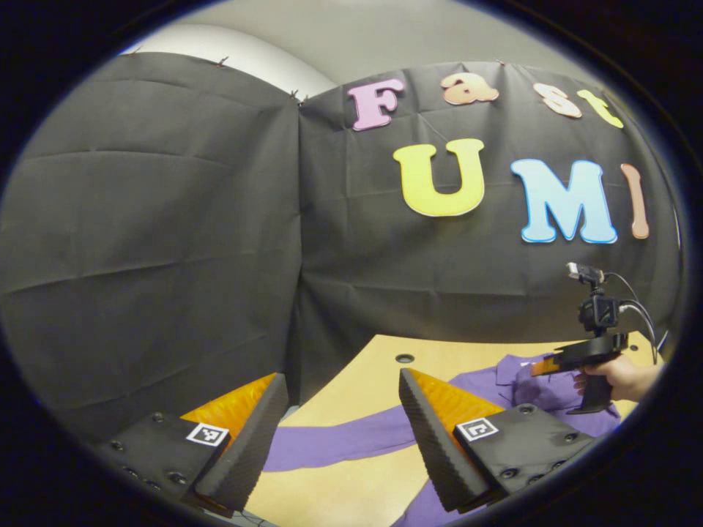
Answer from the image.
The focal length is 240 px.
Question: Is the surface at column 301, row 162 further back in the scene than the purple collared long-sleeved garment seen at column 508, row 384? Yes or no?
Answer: Yes

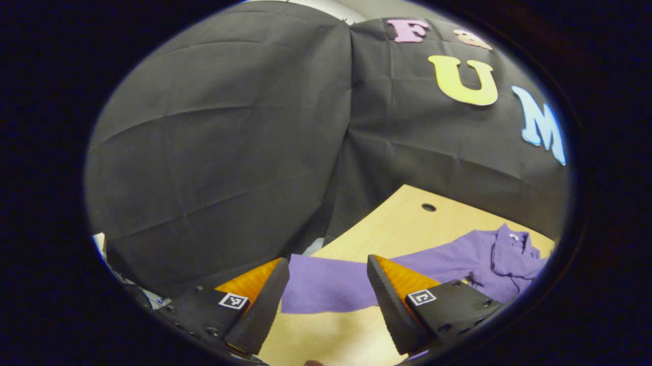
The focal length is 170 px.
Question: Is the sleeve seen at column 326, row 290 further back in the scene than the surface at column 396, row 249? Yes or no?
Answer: No

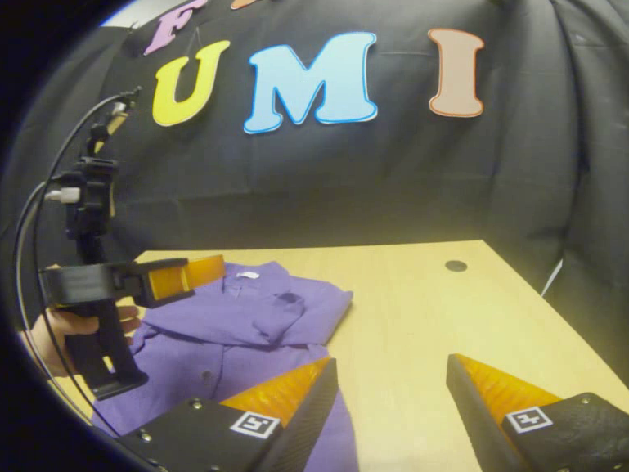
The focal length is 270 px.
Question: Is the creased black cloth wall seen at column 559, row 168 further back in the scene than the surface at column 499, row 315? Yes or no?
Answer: Yes

